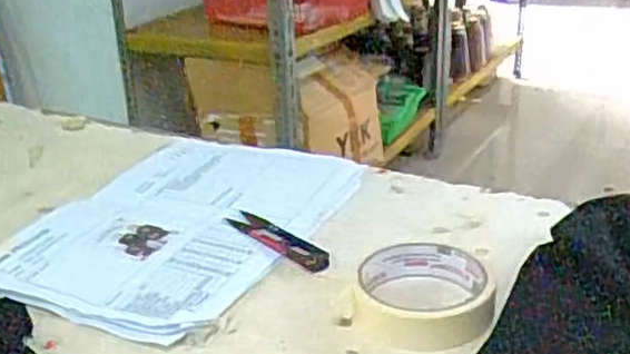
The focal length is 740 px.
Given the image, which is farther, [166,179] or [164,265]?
[166,179]

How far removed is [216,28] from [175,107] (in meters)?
0.359

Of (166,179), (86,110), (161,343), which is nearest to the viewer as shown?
(161,343)

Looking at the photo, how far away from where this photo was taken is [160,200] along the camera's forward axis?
63.7 cm

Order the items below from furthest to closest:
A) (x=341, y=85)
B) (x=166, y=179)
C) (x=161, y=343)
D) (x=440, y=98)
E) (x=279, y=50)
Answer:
(x=440, y=98), (x=341, y=85), (x=279, y=50), (x=166, y=179), (x=161, y=343)

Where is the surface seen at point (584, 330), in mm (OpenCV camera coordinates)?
(150, 85, 415)

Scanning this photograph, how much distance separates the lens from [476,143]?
9.471 ft

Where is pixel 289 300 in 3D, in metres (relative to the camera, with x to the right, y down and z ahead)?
(-0.017, 0.082, 0.497)

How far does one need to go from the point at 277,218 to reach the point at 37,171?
0.278m

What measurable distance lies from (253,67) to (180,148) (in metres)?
0.887

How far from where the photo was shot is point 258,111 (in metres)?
1.710

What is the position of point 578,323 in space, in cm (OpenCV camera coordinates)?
(14.7, 8.2, 41.9)

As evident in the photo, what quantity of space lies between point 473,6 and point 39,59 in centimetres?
151.5

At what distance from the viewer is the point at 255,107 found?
172.5 cm

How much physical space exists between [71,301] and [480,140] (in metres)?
2.552

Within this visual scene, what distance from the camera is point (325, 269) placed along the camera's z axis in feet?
1.741

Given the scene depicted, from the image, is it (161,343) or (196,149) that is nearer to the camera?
(161,343)

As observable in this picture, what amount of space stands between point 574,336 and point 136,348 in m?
0.258

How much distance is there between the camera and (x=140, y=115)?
195.1 cm

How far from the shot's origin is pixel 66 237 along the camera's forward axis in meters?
0.577

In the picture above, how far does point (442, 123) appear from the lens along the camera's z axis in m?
2.604

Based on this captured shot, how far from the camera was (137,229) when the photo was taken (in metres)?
0.587

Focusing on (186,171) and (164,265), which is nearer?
(164,265)
